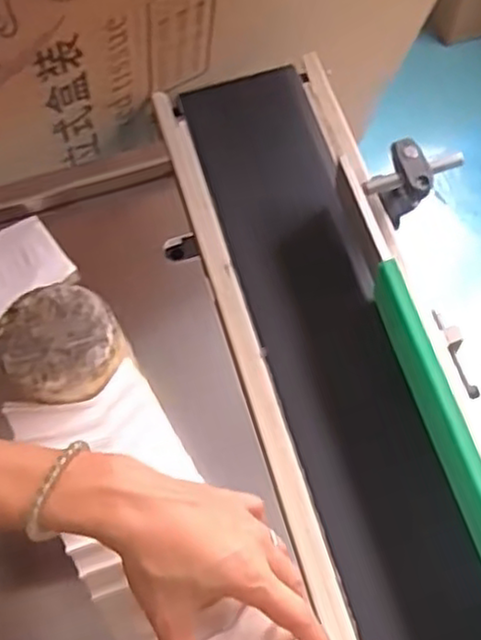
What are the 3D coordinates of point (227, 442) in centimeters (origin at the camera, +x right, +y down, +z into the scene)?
(-1.5, 13.8, 77.6)

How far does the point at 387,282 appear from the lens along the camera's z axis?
536 millimetres

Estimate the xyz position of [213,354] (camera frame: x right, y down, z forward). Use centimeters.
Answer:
(-2.9, 3.9, 75.1)

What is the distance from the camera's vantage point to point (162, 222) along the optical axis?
0.67 metres

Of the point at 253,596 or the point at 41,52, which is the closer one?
the point at 253,596

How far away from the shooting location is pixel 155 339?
74.0cm

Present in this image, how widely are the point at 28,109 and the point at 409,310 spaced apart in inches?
14.08

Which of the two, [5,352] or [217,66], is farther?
[217,66]

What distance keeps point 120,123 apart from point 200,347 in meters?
0.23

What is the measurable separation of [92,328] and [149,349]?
265mm

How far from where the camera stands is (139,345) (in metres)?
0.74

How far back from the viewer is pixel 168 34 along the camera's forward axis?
2.096ft

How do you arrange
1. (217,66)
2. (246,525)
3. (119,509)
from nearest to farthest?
(119,509) < (246,525) < (217,66)

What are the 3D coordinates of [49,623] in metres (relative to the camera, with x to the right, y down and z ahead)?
(-0.189, 0.300, 0.666)

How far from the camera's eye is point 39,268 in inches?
23.63

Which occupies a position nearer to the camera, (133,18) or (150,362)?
(133,18)

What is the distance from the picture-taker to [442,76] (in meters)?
1.92

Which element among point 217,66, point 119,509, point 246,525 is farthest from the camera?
point 217,66

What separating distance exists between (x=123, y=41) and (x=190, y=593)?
1.472 feet

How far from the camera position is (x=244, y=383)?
22.16 inches

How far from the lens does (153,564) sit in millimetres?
364

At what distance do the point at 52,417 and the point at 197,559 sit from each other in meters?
0.17

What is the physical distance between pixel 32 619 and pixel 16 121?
463 millimetres
